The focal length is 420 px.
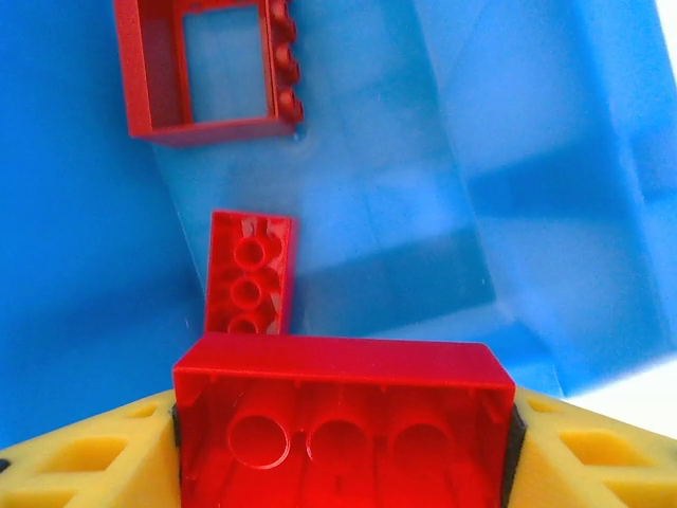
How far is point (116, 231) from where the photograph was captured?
15.2 centimetres

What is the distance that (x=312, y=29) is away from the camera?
0.569 feet

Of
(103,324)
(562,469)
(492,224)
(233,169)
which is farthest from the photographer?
(233,169)

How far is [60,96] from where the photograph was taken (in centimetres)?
14.4

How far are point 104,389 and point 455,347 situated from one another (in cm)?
11.0

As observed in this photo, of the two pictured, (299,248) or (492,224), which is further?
(299,248)

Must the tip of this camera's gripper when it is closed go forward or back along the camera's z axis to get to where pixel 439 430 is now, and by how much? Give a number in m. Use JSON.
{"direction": "back", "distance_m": 0.020}

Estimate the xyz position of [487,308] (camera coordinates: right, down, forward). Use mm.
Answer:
(66, 23, 177)

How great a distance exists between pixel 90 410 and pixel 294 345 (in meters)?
0.080

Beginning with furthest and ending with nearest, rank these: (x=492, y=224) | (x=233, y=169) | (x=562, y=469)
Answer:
1. (x=233, y=169)
2. (x=492, y=224)
3. (x=562, y=469)

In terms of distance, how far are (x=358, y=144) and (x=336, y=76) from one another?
1.17 inches

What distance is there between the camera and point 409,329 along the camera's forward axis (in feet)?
0.600

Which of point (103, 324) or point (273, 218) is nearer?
point (103, 324)

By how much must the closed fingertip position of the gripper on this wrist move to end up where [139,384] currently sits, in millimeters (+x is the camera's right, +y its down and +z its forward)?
(-70, 10, 52)

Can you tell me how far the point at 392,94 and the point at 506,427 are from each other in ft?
0.455

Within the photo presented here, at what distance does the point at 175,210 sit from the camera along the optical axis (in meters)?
0.187

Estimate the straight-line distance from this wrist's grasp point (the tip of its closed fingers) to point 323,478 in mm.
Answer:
18

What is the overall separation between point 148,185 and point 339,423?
0.141m

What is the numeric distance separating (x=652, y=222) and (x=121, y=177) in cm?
16.8

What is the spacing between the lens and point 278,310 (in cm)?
16.9

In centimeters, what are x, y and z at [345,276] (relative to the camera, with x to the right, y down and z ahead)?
(0.5, 0.9, 18.4)

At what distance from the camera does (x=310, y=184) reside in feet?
0.593

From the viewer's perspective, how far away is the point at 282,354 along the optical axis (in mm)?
83

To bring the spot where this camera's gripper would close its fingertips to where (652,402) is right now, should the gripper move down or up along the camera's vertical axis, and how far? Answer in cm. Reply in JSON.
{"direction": "down", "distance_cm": 2.9}

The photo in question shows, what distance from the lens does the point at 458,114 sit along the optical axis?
0.525 feet

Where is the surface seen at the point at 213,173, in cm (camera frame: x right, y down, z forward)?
(-5.4, -3.7, 18.5)

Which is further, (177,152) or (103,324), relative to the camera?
(177,152)
